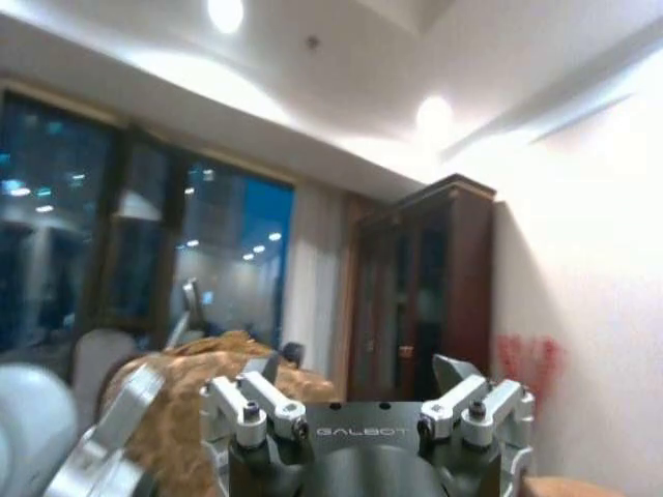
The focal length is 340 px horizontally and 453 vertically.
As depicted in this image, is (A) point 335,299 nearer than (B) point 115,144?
No

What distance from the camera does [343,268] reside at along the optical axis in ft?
10.433

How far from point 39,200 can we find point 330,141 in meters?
2.133

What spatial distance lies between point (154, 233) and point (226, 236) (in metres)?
0.557

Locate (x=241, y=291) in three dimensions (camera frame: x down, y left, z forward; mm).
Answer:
(249, 823, 2969)

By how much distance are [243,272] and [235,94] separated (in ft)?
3.906

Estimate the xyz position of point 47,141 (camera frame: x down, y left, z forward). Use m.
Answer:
(-0.614, 2.100, 2.436)

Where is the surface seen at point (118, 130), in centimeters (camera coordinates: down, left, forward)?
(-70.6, 166.0, 256.2)

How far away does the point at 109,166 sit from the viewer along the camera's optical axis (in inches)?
99.52

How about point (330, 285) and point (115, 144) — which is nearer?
point (115, 144)

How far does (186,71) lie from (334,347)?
79.36 inches

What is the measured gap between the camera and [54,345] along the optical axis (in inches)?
92.78

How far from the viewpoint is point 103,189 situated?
2.506 m

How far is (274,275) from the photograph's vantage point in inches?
119.46

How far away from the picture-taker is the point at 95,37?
193.8cm

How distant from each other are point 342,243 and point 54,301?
7.434 feet

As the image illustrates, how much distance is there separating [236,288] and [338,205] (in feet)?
3.628

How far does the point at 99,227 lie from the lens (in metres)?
2.500

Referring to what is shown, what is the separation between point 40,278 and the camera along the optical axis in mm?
2380

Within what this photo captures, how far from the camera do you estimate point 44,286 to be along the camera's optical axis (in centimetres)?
238.5
